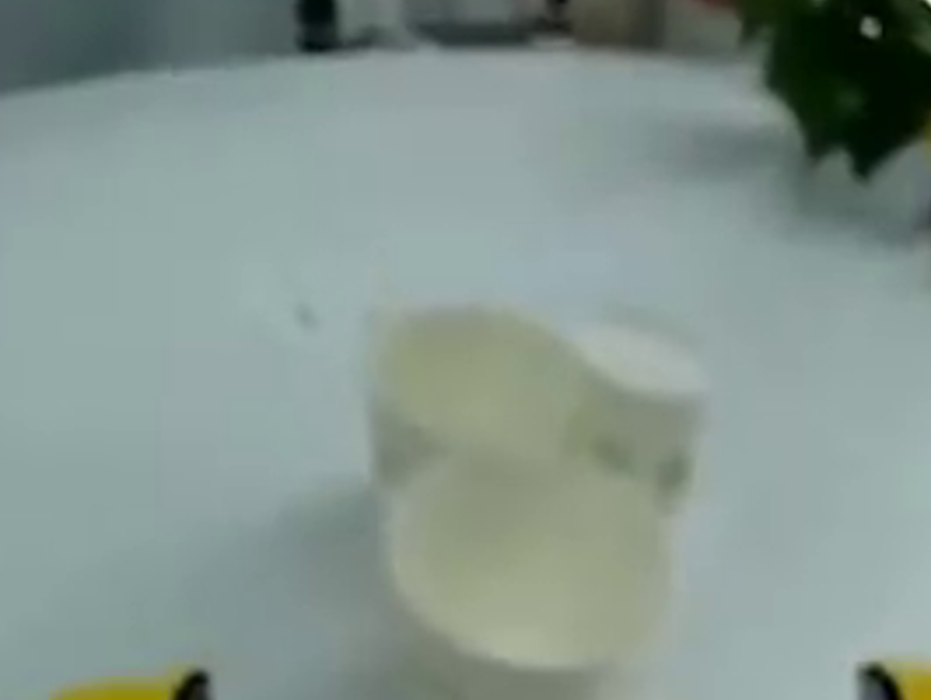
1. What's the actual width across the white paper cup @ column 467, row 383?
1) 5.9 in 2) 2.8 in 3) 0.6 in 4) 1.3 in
2
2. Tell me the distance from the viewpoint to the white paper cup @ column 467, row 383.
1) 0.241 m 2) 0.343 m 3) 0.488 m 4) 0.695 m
1
